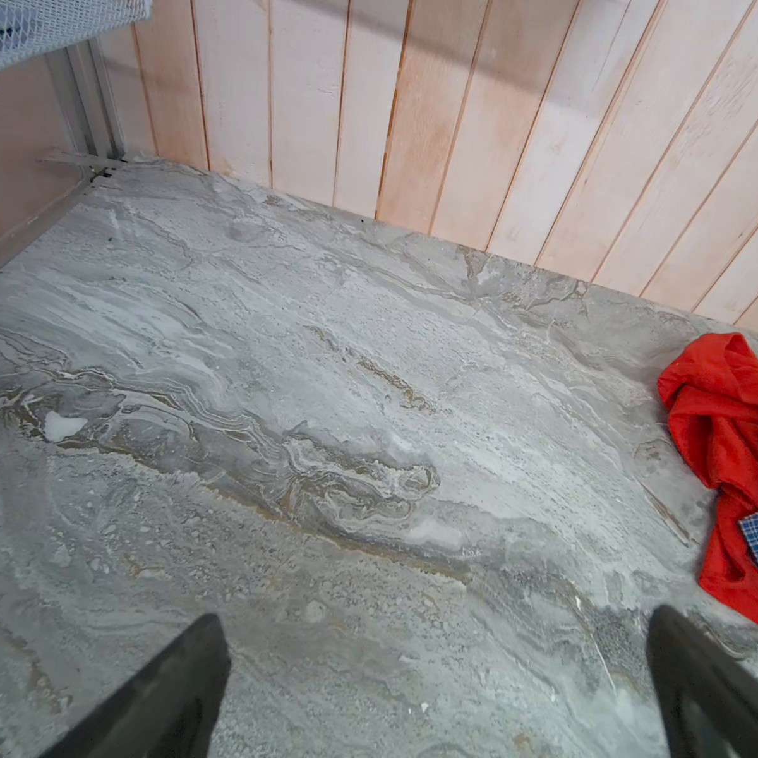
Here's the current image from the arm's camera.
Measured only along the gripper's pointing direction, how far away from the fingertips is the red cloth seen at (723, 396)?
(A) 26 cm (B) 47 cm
A
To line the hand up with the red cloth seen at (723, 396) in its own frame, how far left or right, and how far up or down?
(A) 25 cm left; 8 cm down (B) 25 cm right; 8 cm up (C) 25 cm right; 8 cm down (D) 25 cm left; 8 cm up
C
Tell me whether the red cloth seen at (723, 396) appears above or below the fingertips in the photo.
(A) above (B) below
A
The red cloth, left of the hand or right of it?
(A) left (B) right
B
